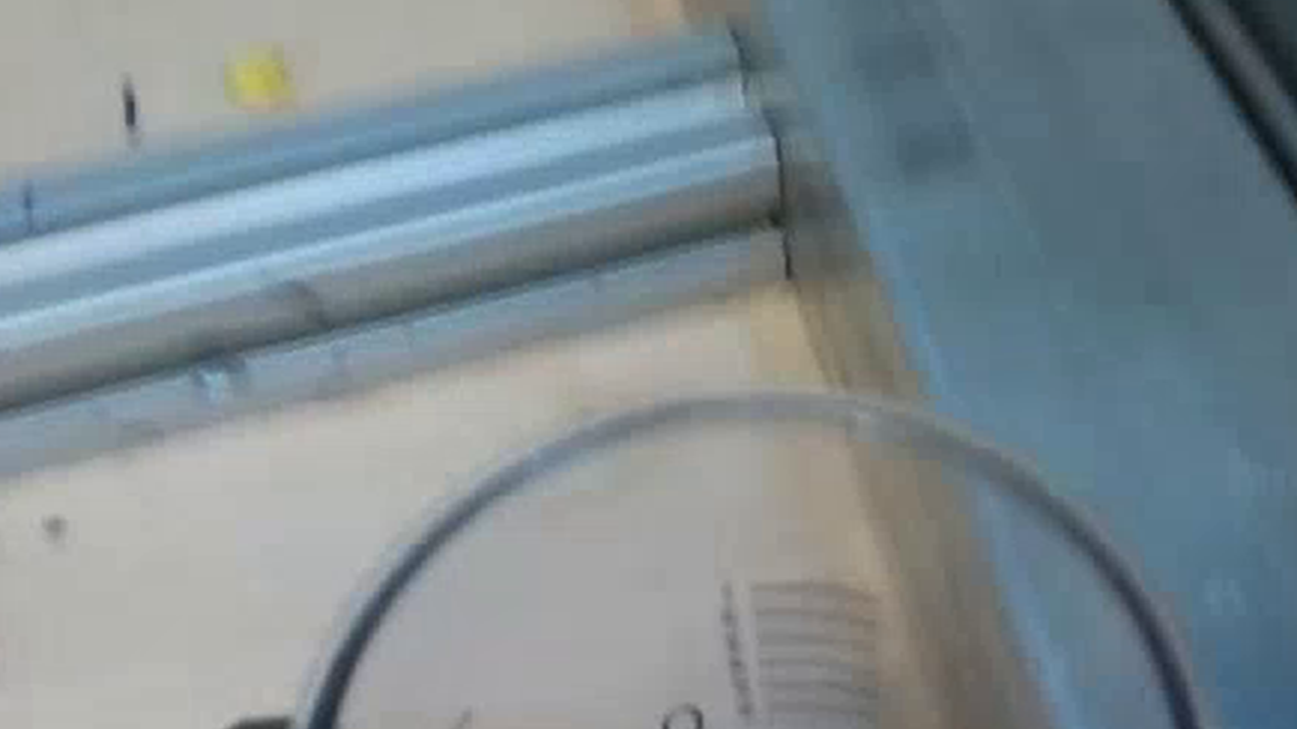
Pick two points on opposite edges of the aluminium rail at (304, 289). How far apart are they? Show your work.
True span: about 3.7 cm
Edges: (265, 132), (330, 390)
Apparent span = sqrt((330 - 265)^2 + (390 - 132)^2) = 266 px
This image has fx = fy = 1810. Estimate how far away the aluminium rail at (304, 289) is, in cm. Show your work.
Distance = focal length * true span / apparent span = 1810 * 3.7 / 266 = 25.2 cm
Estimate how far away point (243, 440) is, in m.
0.258
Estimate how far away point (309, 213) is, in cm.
24.5
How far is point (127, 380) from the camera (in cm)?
25.0
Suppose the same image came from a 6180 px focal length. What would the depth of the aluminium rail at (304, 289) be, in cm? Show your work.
Distance = focal length * true span / apparent span = 6180 * 3.7 / 266 = 86.0 cm
